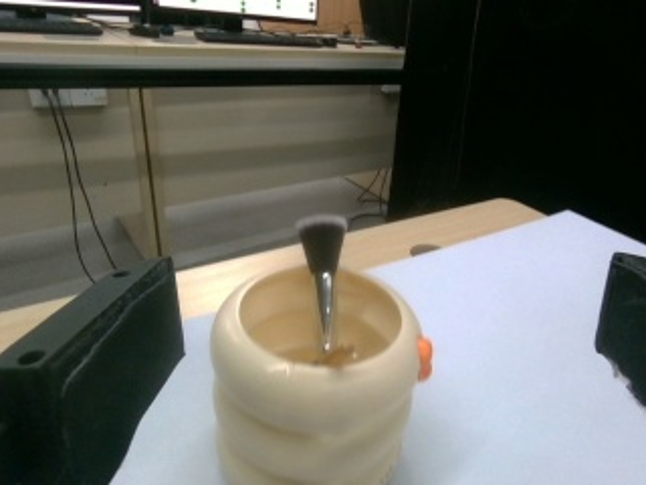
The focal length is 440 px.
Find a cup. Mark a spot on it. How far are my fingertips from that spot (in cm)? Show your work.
Where the fingertips would meet: pixel (382, 271), depth ≈ 11.4 cm
Cup: pixel (311, 417), depth ≈ 17.7 cm
Forward = object depth − fingertip depth = 17.7 − 11.4 = 6.3 cm
Right of the fingertips ≈ -2.3 cm
Down from the fingertips ≈ 6.3 cm
Total distance = √(forward² + right² + down²) = √(6.3² + (-2.3)² + 6.3²) = 9.2 cm
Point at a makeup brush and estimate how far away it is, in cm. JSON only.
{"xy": [321, 227], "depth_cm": 22.7}
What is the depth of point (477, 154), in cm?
146.5
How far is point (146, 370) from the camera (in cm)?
7.7
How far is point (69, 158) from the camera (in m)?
1.176
